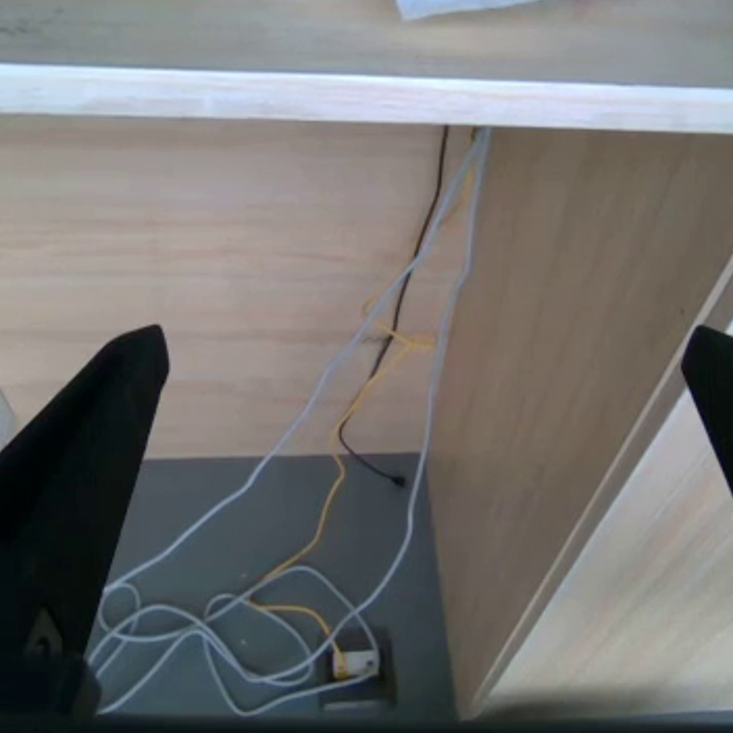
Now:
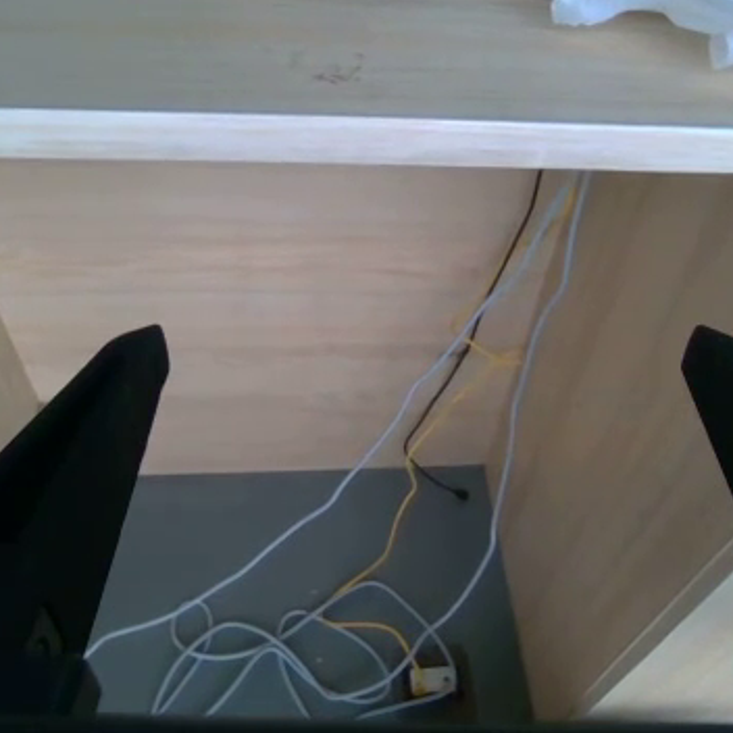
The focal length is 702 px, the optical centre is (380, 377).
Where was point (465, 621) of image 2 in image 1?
[388, 605]
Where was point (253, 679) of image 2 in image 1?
[175, 661]
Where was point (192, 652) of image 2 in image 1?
[117, 634]
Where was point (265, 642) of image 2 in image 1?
[190, 624]
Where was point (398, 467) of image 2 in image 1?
[327, 454]
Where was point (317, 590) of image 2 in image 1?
[247, 574]
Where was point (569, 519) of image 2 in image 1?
[478, 503]
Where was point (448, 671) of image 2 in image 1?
[372, 655]
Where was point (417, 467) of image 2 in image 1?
[352, 454]
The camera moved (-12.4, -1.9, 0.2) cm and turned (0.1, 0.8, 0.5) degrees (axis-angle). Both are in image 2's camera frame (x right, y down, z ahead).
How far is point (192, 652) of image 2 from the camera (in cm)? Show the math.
Same point in image 1: (117, 634)
Lens distortion: small
With the camera's turn undone = (117, 634) rotated by (-0.1, -0.8, -0.5) degrees = (108, 639)
Parallax in x = 108 − 192 = -84 px
Pixels from centre = 108 − 380 = -272 px
Depth = (focal length × move right − pixels from centre × move ahead) / parallax = (702 × (-12.4) − (-272) × 0.2) / (-84) = (-8704.8 − (-54.4)) / (-84) = -8650.4 / (-84) = 103.0 cm
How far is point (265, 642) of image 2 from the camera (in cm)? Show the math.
Same point in image 1: (190, 624)
Lens distortion: small
With the camera's turn undone = (190, 624) rotated by (-0.1, -0.8, -0.5) degrees = (182, 628)
Parallax in x = 182 − 265 = -83 px
Pixels from centre = 182 − 380 = -198 px
Depth = (focal length × move right − pixels from centre × move ahead) / parallax = (702 × (-12.4) − (-198) × 0.2) / (-83) = (-8704.8 − (-39.6)) / (-83) = -8665.2 / (-83) = 104.4 cm
